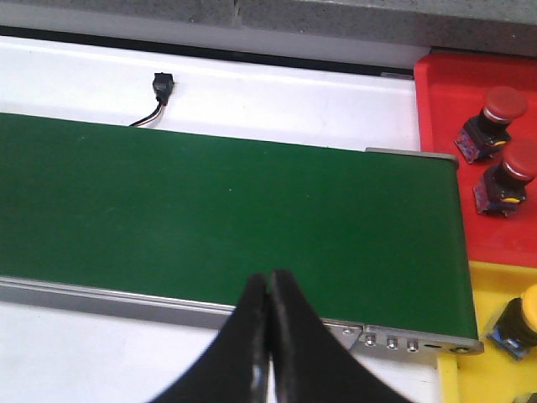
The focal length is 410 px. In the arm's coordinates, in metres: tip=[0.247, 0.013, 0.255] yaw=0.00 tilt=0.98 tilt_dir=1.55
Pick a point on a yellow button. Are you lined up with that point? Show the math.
Yellow button: at (530, 294)
Going straight down, the gripper lands: below the picture
Offset right in the picture ~ 0.182 m
Offset up in the picture ~ 0.066 m
Picture right, in the arm's axes = (cos(yaw), sin(yaw)) = (cos(0.00), sin(0.00)) = (1.000, 0.000)
Picture up, in the arm's axes = (-sin(yaw), cos(yaw)) = (0.000, 1.000)
Move = offset right * picture right + offset up * picture up = 0.182 * (1.000, 0.000) + 0.066 * (0.000, 1.000) = (0.182, 0.066) m
New position = tip + move = (0.247, 0.013) + (0.182, 0.066) = (0.429, 0.079) m
Distance to move = sqrt(0.182**2 + 0.066**2) = 0.194 m
Lined up (within 0.02 m)? 0.194 >= 0.02, so no
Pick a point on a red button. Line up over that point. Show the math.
Red button: at (506, 102)
Going straight down, the gripper lands: below the picture
Offset right in the picture ~ 0.216 m
Offset up in the picture ~ 0.238 m
Picture right, in the arm's axes = (cos(yaw), sin(yaw)) = (cos(0.00), sin(0.00)) = (1.000, 0.000)
Picture up, in the arm's axes = (-sin(yaw), cos(yaw)) = (0.000, 1.000)
Move = offset right * picture right + offset up * picture up = 0.216 * (1.000, 0.000) + 0.238 * (0.000, 1.000) = (0.216, 0.238) m
New position = tip + move = (0.247, 0.013) + (0.216, 0.238) = (0.463, 0.251) m
Distance to move = sqrt(0.216**2 + 0.238**2) = 0.321 m
Lined up already (within 0.02 m)? 0.321 >= 0.02, so no
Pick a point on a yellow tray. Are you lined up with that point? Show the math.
Yellow tray: at (489, 377)
Going straight down, the gripper lands: below the picture
Offset right in the picture ~ 0.175 m
Offset up in the picture ~ 0.028 m
Picture right, in the arm's axes = (cos(yaw), sin(yaw)) = (cos(0.00), sin(0.00)) = (1.000, 0.000)
Picture up, in the arm's axes = (-sin(yaw), cos(yaw)) = (0.000, 1.000)
Move = offset right * picture right + offset up * picture up = 0.175 * (1.000, 0.000) + 0.028 * (0.000, 1.000) = (0.175, 0.028) m
New position = tip + move = (0.247, 0.013) + (0.175, 0.028) = (0.422, 0.041) m
Distance to move = sqrt(0.175**2 + 0.028**2) = 0.177 m
Lined up (within 0.02 m)? 0.177 >= 0.02, so no
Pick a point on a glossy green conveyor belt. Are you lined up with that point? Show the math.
Glossy green conveyor belt: at (127, 209)
Going straight down, the gripper lands: below the picture
Offset right in the picture ~ -0.108 m
Offset up in the picture ~ 0.137 m
Picture right, in the arm's axes = (cos(yaw), sin(yaw)) = (cos(0.00), sin(0.00)) = (1.000, 0.000)
Picture up, in the arm's axes = (-sin(yaw), cos(yaw)) = (0.000, 1.000)
Move = offset right * picture right + offset up * picture up = -0.108 * (1.000, 0.000) + 0.137 * (0.000, 1.000) = (-0.108, 0.137) m
New position = tip + move = (0.247, 0.013) + (-0.108, 0.137) = (0.139, 0.150) m
Distance to move = sqrt((-0.108)**2 + 0.137**2) = 0.174 m
Lined up (within 0.02 m)? 0.174 >= 0.02, so no
